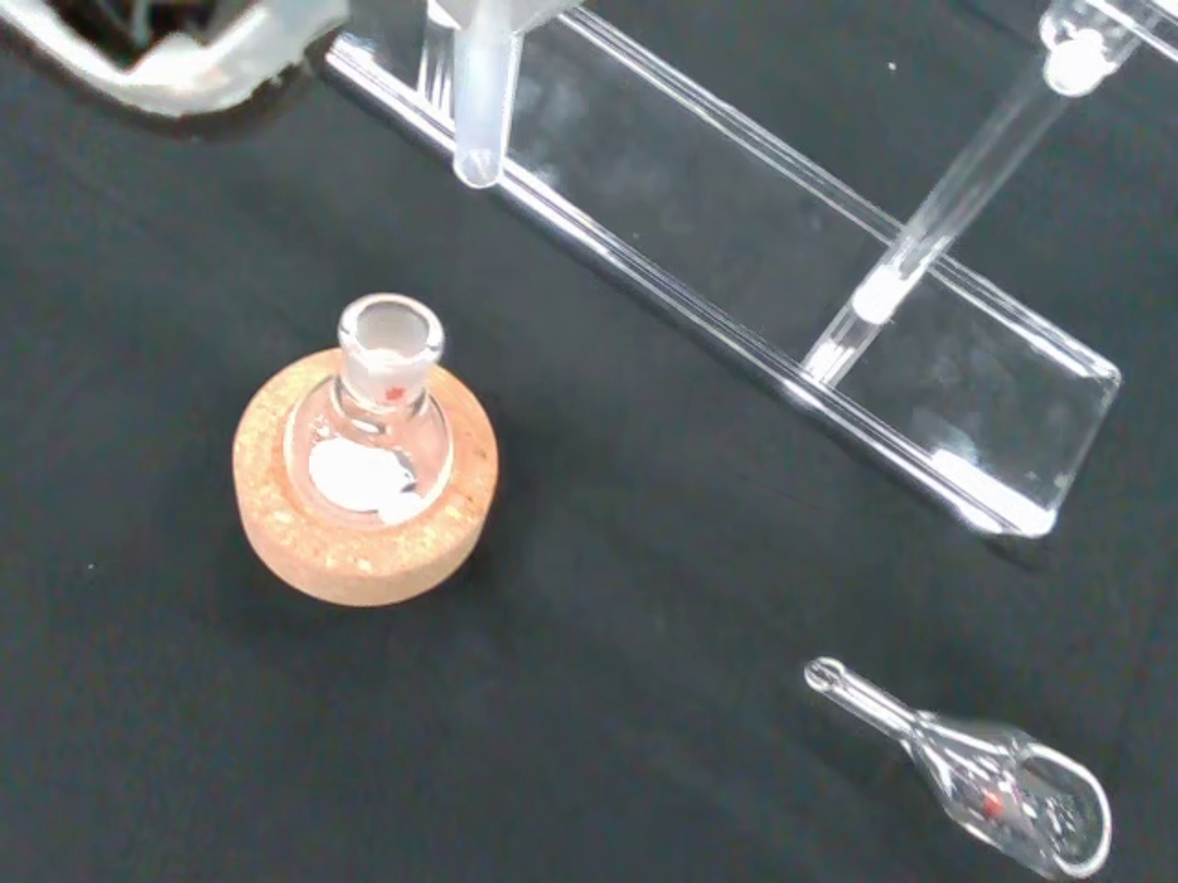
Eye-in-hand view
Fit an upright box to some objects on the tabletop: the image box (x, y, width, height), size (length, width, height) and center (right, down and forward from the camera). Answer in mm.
1. glass funnel adapter: [283, 294, 170, 236], [48, 45, 79], [-65, 0, 337] mm

